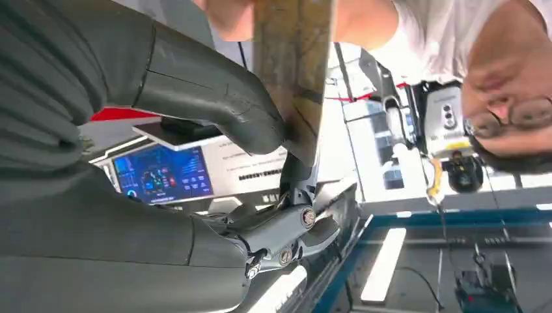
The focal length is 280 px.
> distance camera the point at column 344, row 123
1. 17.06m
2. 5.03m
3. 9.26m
2
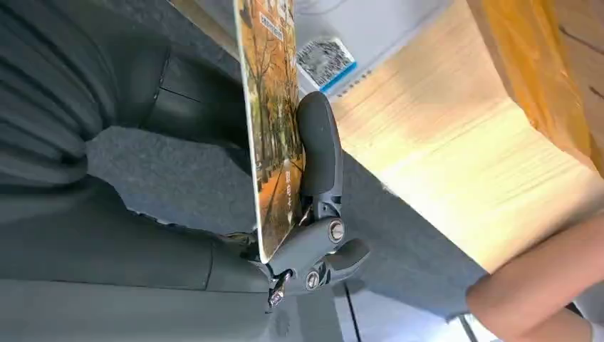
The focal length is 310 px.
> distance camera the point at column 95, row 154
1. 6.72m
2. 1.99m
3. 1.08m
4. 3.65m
3
